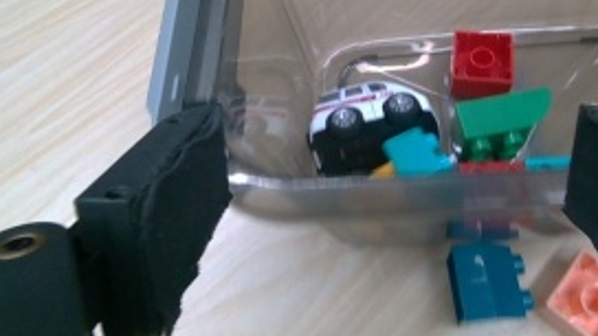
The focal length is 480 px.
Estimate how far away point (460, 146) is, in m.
0.25
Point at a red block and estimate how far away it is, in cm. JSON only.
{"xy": [482, 64], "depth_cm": 26.4}
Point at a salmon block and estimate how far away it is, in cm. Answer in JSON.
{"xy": [590, 299], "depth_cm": 20.7}
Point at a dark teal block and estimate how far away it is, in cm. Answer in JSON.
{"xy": [489, 282], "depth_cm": 20.1}
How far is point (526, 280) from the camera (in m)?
0.23
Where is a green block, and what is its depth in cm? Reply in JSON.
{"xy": [500, 119], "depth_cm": 23.2}
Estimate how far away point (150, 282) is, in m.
0.07
